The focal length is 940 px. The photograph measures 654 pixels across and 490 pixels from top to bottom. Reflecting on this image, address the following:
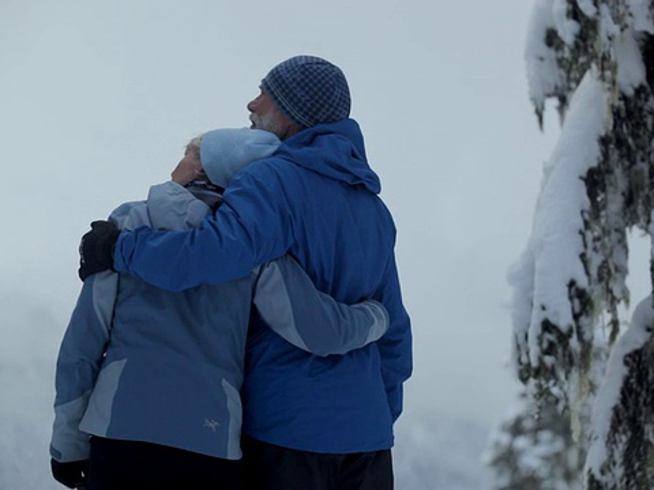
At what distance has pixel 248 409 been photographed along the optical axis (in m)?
2.29

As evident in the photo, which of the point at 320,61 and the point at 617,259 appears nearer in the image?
the point at 320,61

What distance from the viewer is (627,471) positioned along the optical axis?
483cm

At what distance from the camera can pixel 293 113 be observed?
2.45 metres

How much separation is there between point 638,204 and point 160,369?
341 cm

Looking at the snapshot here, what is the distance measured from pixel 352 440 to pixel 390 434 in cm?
18

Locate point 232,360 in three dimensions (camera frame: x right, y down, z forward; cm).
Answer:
(-23, 27, 224)

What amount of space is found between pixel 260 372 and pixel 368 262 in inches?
16.1

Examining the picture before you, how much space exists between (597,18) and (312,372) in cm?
293

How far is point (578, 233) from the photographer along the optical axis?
458 centimetres

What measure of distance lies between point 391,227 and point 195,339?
655 millimetres

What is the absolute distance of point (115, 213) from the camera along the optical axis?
7.69 feet

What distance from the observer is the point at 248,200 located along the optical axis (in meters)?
2.21

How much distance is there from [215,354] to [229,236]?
291mm

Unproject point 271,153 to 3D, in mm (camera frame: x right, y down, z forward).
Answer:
(-140, -232, 2384)

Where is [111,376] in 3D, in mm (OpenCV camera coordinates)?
(-503, 306, 2196)

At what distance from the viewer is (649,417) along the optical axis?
4846 millimetres

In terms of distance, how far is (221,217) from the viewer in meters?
2.19

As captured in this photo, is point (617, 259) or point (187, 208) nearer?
point (187, 208)

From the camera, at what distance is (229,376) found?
7.30 ft

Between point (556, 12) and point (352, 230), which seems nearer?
point (352, 230)
